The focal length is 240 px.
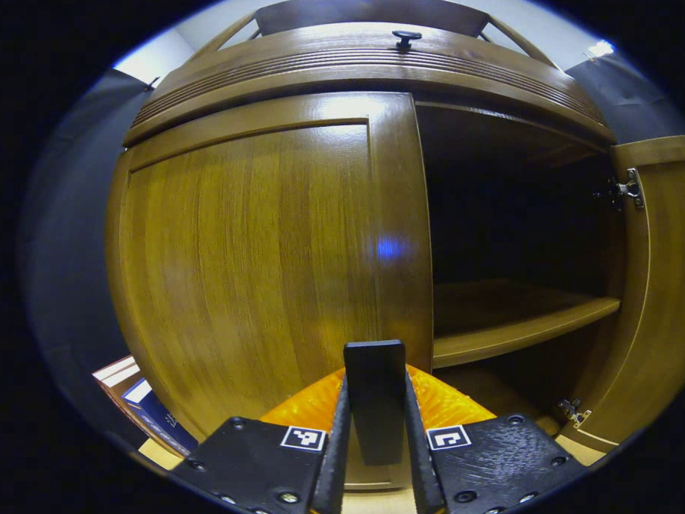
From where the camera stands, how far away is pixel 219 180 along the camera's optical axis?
0.446ft

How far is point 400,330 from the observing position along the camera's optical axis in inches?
5.63

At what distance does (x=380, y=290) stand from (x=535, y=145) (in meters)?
0.249

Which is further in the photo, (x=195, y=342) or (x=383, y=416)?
(x=195, y=342)

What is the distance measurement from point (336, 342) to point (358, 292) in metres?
0.042

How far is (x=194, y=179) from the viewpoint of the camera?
0.445ft

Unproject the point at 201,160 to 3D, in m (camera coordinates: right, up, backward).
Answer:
(-0.102, 0.075, -0.134)

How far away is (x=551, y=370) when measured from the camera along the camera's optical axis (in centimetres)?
24.5

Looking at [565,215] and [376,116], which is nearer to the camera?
[376,116]

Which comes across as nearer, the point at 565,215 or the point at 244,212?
the point at 244,212

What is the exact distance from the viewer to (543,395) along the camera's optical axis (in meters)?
0.243

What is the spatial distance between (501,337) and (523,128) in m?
0.216

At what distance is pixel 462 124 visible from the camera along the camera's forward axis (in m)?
0.162

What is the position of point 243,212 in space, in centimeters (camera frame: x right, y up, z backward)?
(-6.3, 3.1, -13.9)

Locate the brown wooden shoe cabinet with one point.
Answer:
(369, 67)

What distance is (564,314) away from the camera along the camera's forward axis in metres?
0.154

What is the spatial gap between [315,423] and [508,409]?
0.438 metres

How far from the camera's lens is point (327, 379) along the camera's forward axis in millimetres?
121

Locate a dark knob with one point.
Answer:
[405, 38]

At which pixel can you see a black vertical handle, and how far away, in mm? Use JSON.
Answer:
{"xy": [373, 380], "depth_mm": 108}
